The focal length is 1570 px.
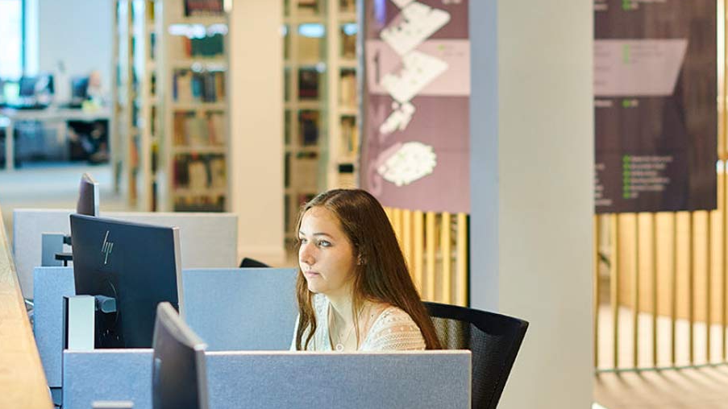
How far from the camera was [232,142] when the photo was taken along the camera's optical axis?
11235 mm

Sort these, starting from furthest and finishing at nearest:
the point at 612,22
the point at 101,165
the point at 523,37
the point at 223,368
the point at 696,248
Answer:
1. the point at 101,165
2. the point at 696,248
3. the point at 612,22
4. the point at 523,37
5. the point at 223,368

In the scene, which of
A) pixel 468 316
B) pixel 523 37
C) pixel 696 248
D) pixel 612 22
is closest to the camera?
pixel 468 316

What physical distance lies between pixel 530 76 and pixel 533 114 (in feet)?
0.44

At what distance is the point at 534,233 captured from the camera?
5.50 metres

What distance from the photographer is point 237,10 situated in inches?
442

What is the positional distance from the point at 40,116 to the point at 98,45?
154 inches

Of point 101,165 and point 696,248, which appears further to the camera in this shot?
point 101,165

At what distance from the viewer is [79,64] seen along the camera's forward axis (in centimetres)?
2219

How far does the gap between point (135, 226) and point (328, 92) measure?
28.4 ft

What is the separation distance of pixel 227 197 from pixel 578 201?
246 inches

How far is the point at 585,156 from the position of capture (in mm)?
5541

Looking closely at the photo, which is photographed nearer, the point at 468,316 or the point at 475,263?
the point at 468,316

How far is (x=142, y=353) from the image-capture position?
9.13 feet

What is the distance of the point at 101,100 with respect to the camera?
20.0 metres

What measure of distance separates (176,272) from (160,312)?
26.1 inches

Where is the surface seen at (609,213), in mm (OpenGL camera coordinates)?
(1042, -38, -6821)

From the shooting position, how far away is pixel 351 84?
11808 millimetres

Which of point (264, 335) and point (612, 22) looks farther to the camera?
point (612, 22)

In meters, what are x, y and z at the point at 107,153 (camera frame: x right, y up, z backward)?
(-3.42, 0.68, -20.85)

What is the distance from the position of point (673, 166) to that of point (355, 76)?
17.1 ft

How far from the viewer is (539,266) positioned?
5.52 m

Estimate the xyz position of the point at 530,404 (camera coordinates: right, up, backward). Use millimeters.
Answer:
(579, -699, -5583)
